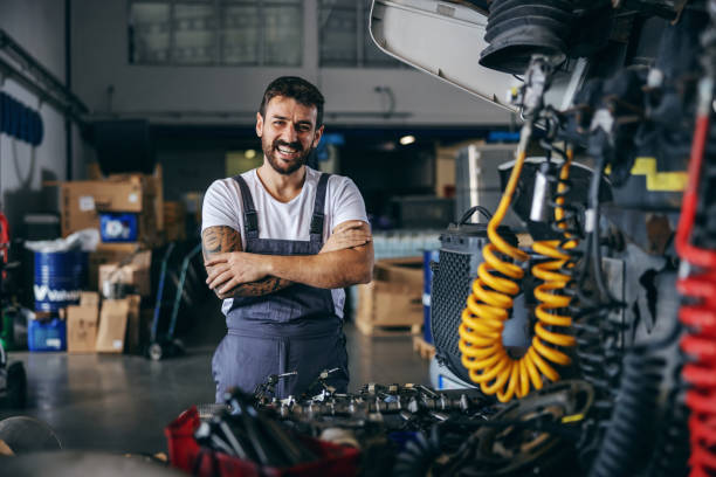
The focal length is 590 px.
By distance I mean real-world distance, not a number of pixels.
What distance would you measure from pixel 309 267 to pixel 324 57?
30.9ft

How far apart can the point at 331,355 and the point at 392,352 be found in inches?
135

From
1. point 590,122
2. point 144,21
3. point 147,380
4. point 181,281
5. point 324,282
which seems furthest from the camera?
point 144,21

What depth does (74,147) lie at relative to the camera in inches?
353

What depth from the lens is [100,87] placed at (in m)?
9.72

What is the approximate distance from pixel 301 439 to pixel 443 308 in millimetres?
535

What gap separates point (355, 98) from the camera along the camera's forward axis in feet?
34.0

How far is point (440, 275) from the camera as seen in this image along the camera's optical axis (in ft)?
4.22

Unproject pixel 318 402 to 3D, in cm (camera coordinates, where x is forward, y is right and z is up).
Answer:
(105, -7, -29)

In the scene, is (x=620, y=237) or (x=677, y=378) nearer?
(x=677, y=378)

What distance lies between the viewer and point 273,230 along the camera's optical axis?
1.80 meters

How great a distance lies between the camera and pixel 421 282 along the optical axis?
19.6 feet

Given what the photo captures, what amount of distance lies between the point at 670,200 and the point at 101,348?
16.9 ft

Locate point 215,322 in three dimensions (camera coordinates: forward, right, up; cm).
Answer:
(679, -164, -96)

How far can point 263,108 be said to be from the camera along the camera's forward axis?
183 cm

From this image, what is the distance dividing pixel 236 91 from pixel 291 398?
9.66m

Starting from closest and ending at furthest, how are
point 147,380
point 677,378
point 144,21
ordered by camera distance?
point 677,378 → point 147,380 → point 144,21

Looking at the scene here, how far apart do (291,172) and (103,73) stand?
9.20 metres

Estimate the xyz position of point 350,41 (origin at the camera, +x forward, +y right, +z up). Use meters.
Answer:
(10.56, -0.14, 3.53)

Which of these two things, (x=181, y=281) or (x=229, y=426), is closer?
(x=229, y=426)

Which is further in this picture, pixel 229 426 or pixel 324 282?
pixel 324 282

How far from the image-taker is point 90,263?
5.99m

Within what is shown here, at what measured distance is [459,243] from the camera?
1.21 m
